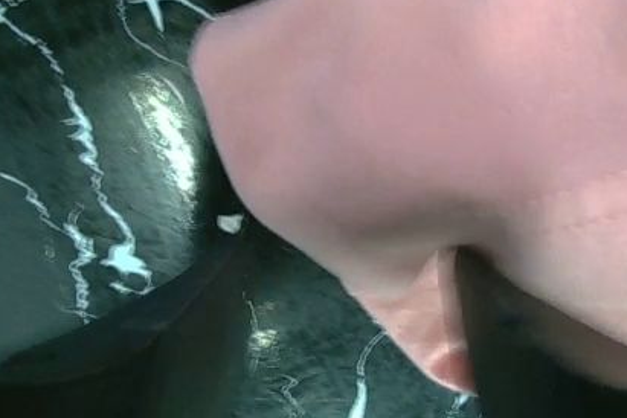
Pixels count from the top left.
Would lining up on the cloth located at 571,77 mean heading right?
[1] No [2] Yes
[2] Yes
